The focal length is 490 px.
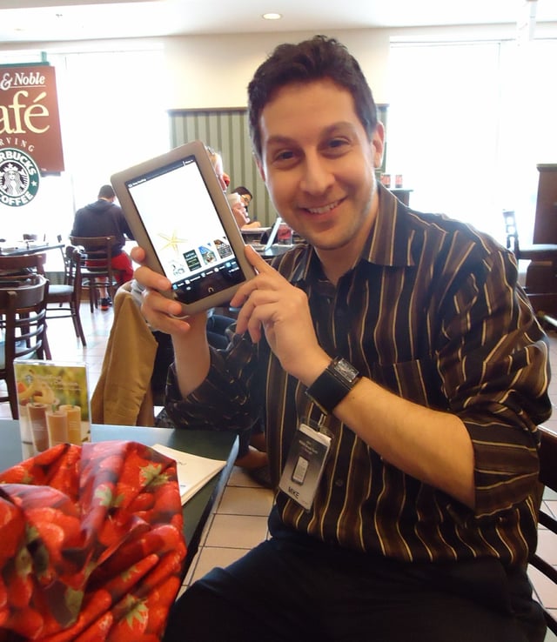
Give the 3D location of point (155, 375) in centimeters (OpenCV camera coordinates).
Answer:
(-55, 24, 222)

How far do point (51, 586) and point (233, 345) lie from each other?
2.20 ft

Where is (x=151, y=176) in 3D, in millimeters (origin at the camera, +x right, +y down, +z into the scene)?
(-222, -254, 866)

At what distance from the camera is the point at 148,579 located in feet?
1.78

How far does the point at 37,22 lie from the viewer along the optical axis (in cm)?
614

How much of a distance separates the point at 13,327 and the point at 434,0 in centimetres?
571

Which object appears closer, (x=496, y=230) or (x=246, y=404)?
(x=246, y=404)

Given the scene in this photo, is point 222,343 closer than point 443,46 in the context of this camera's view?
Yes

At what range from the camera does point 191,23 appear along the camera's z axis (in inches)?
243

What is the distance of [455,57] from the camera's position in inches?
257

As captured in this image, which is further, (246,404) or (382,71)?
(382,71)

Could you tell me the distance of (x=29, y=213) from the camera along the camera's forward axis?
7.27 m

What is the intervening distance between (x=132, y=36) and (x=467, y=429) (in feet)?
24.4

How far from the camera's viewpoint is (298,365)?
2.62 feet

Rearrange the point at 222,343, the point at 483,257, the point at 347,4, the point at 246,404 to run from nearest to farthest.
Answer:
the point at 483,257 < the point at 246,404 < the point at 222,343 < the point at 347,4

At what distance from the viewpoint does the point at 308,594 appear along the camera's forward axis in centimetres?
86

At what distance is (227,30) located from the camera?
6418mm

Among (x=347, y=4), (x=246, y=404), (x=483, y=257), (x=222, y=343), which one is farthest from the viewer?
(x=347, y=4)

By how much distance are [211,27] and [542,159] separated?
460 cm

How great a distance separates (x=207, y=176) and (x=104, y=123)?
23.1 ft

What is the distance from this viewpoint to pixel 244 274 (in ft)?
2.91

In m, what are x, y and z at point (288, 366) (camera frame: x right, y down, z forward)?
(0.02, 0.08, 0.81)

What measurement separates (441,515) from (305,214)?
582mm
